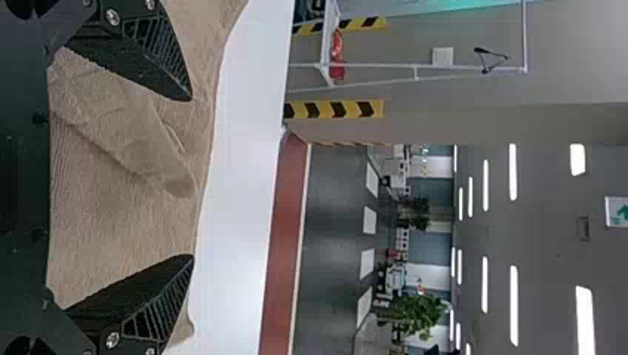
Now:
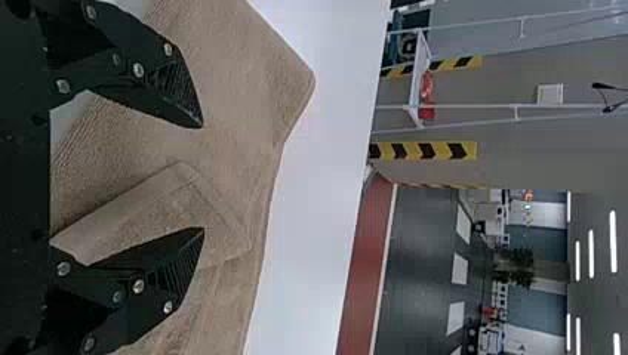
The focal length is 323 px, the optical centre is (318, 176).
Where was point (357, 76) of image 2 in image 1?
[271, 23]
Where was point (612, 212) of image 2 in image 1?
[485, 161]
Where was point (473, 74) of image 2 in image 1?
[378, 35]
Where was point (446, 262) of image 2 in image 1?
[358, 215]
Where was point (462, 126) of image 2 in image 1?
[369, 85]
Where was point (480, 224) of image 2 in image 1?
[386, 178]
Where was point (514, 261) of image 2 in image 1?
[414, 209]
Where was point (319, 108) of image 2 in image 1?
[233, 55]
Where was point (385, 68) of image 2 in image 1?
[296, 25]
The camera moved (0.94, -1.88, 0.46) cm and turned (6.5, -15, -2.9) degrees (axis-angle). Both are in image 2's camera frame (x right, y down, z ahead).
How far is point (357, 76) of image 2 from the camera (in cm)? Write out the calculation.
In image 1: (271, 23)
Lens distortion: small
Corrected for the turn = (271, 23) rotated by (-6.5, 15, 2.9) degrees = (363, 66)
Parallax in y = 66 − 76 = -10 px
Pixels from centre = 66 − 176 = -110 px
Depth = (focal length × move down − pixels from centre × move ahead) / parallax = (323 × (-1.88) − (-110) × 0.46) / (-10) = (-607.24 − (-50.6)) / (-10) = -556.64 / (-10) = 55.7 cm
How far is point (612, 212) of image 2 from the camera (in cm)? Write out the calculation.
In image 1: (485, 161)
Lens distortion: small
Corrected for the turn = (485, 161) rotated by (-6.5, 15, 2.9) degrees = (613, 211)
Parallax in x = 613 − 612 = 1 px, too small to triangulate
Depth ≈ 649.9 cm
